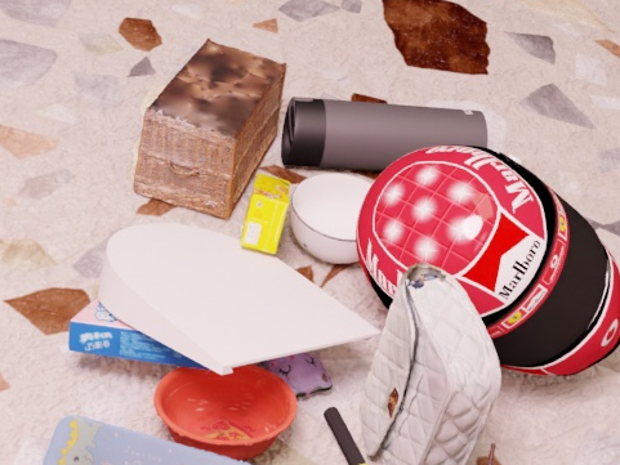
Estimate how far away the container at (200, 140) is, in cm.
135.9
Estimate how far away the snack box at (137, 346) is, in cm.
112.6
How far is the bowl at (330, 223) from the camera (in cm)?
131.3
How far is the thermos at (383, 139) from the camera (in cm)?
143.7
